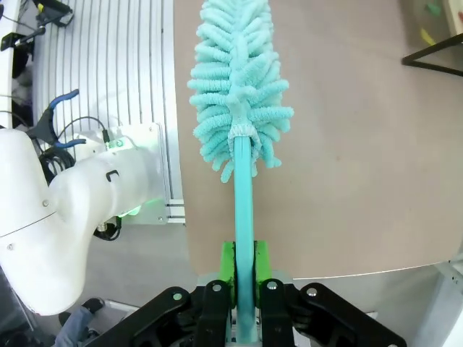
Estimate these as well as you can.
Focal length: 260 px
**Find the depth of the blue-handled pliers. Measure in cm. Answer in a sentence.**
In camera coordinates, the blue-handled pliers has a depth of 46.5cm.

